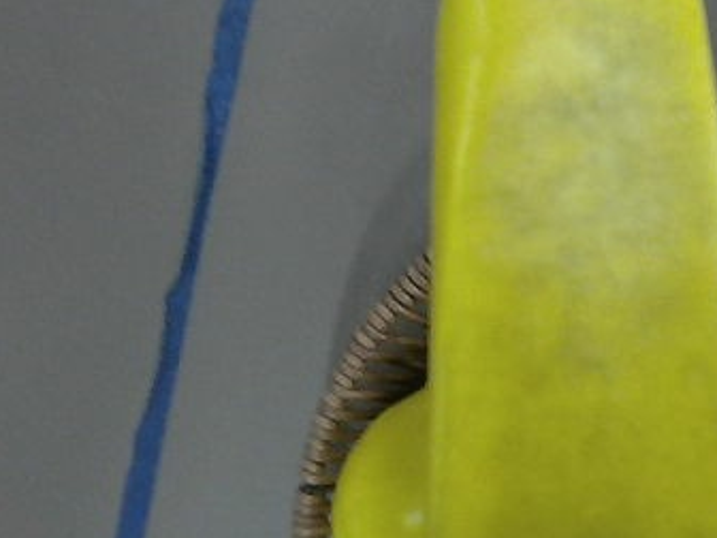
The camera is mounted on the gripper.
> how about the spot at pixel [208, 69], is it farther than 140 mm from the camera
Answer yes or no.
yes
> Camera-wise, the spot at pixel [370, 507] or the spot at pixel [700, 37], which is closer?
the spot at pixel [700, 37]
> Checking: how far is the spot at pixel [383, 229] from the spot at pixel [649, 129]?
roughly 190 mm
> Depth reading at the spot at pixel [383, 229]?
roughly 311 mm
